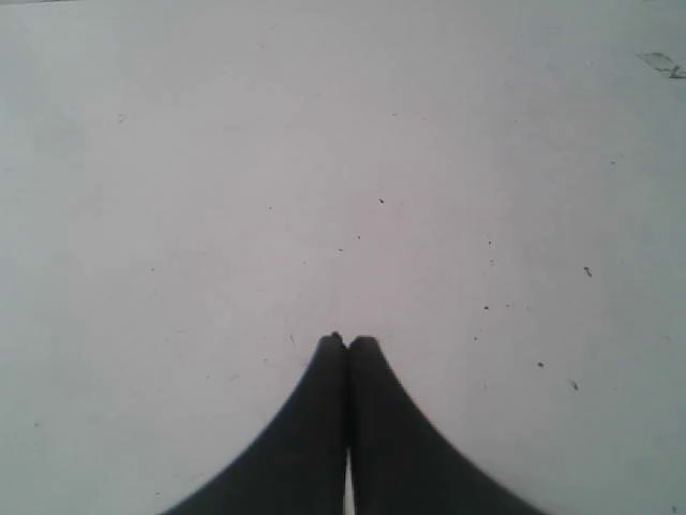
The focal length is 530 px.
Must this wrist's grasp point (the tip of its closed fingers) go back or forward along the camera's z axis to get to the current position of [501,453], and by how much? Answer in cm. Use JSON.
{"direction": "forward", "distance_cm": 10.5}

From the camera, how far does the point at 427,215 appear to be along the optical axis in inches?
13.11

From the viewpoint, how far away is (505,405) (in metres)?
0.239

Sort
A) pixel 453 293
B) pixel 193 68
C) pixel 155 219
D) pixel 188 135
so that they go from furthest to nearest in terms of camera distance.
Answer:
pixel 193 68 > pixel 188 135 > pixel 155 219 > pixel 453 293

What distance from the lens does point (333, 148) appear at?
0.398m

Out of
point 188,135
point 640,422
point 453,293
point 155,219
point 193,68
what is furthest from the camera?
point 193,68

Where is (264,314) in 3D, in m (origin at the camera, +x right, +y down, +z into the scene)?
(-0.042, 0.044, 0.288)

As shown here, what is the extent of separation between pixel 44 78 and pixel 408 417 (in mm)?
575

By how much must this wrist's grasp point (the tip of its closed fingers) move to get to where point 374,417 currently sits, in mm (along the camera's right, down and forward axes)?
(4, -3, -37)

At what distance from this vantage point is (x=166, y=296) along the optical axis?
305 millimetres

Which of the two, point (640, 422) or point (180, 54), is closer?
point (640, 422)

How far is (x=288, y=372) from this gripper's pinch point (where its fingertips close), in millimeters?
149

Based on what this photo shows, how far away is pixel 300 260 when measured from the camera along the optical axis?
315mm

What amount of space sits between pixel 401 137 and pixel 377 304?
16.2 centimetres

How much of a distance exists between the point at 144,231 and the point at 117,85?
23.0 cm

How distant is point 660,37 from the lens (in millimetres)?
497

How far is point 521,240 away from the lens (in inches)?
12.22

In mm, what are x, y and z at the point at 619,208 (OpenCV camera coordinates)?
(169, -15, 324)

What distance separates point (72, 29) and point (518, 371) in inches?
25.02

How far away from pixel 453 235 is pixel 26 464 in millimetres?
249

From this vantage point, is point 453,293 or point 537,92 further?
point 537,92

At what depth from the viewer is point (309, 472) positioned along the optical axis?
68 mm

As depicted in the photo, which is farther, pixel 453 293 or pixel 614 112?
pixel 614 112

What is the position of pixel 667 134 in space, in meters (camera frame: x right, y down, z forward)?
(0.231, -0.070, 0.377)

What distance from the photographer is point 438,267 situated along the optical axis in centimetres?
30.1

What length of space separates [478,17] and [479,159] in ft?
0.872

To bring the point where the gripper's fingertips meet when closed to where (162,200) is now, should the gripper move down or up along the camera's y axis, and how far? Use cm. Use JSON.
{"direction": "up", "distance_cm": 5.5}
